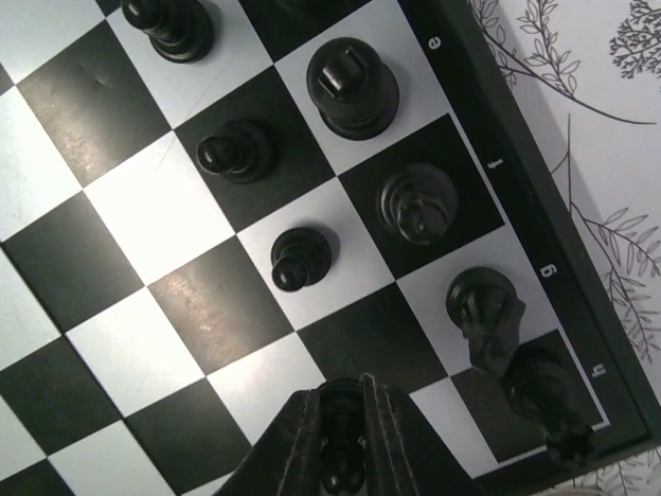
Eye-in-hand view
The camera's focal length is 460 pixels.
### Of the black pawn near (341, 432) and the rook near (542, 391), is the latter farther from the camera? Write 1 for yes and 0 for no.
1

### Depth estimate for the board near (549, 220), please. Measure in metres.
0.112

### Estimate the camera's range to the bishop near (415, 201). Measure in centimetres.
8.6

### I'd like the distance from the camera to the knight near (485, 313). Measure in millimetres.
100

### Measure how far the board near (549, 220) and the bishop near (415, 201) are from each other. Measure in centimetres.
4.7

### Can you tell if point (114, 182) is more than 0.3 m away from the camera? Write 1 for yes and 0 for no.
0

